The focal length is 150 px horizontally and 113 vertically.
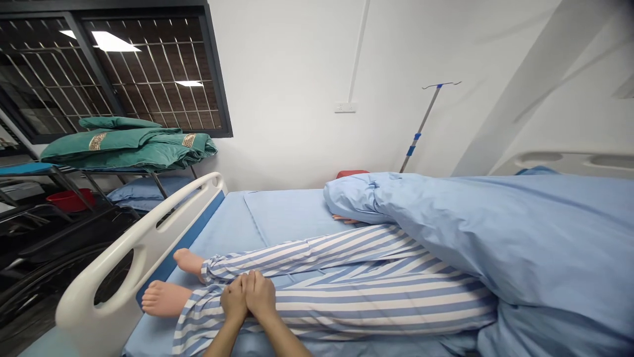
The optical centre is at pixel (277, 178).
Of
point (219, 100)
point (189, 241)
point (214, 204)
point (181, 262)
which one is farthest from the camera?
point (219, 100)

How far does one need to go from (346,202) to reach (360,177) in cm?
18.6

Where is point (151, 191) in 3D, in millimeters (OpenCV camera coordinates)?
(-1074, 149, 1311)

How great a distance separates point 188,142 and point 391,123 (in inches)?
63.48

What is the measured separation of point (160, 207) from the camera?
20.28 inches

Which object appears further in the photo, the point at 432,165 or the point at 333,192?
the point at 432,165

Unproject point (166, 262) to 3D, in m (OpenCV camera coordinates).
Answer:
(-0.377, 0.377, 0.518)

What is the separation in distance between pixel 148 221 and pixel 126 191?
130.3 centimetres

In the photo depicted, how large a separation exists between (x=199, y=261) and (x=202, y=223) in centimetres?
29.9

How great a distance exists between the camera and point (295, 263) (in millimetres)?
525

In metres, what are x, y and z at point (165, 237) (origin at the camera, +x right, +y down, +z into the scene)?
(-0.378, 0.264, 0.516)

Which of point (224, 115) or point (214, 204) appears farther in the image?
point (224, 115)

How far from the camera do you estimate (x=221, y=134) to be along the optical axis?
135.5 cm

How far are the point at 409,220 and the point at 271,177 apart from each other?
1.196 metres

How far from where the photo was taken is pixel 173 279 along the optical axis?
523mm

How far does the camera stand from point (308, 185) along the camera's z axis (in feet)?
5.250

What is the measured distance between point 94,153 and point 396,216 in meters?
1.743

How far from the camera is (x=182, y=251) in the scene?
1.532ft

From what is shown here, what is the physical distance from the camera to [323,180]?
1.585 meters

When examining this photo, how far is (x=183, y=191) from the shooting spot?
631mm

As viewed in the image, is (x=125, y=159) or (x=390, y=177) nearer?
(x=390, y=177)

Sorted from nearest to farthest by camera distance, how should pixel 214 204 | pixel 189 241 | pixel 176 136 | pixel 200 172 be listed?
1. pixel 189 241
2. pixel 214 204
3. pixel 176 136
4. pixel 200 172

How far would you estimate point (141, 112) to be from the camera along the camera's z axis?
1389mm
